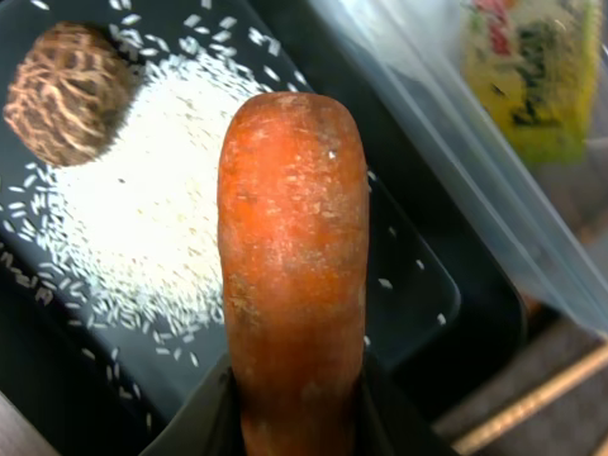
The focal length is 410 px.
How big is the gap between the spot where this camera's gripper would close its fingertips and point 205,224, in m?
0.114

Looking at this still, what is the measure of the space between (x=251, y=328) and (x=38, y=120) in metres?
0.147

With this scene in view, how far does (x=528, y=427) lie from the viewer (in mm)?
218

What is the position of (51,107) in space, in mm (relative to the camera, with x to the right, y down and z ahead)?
(-102, -49, 164)

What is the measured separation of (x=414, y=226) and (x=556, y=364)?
0.352ft

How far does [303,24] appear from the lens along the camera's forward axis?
0.575 feet

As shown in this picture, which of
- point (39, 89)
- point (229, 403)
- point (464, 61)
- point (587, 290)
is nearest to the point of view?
point (229, 403)

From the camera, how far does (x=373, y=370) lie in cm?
8.2

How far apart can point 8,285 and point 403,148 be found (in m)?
0.192

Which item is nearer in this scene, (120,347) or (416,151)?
(416,151)

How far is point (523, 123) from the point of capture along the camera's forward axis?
6.92 inches

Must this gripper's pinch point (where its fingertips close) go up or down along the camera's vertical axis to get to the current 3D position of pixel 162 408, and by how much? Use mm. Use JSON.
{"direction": "down", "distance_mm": 56}

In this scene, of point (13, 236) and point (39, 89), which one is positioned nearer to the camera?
point (39, 89)

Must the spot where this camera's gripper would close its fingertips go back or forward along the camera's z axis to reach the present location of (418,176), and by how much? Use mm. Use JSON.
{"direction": "forward", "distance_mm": 82}

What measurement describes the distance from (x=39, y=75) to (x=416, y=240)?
0.180 meters

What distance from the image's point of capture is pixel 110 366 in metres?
0.199

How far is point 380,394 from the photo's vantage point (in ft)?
0.234

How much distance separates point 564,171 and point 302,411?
0.198 metres

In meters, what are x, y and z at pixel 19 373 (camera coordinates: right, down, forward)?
(-0.123, 0.063, 0.176)

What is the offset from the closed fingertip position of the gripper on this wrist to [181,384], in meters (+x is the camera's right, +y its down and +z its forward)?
(-0.059, 0.043, 0.107)

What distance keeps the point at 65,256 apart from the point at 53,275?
0.011 metres

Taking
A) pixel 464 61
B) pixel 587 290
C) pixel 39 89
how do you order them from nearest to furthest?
pixel 587 290
pixel 39 89
pixel 464 61

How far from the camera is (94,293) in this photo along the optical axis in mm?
194

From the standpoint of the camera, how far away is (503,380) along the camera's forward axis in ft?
0.702

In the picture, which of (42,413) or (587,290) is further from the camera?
(42,413)

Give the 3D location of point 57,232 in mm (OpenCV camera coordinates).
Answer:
(-115, 2, 190)

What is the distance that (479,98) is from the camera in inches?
7.34
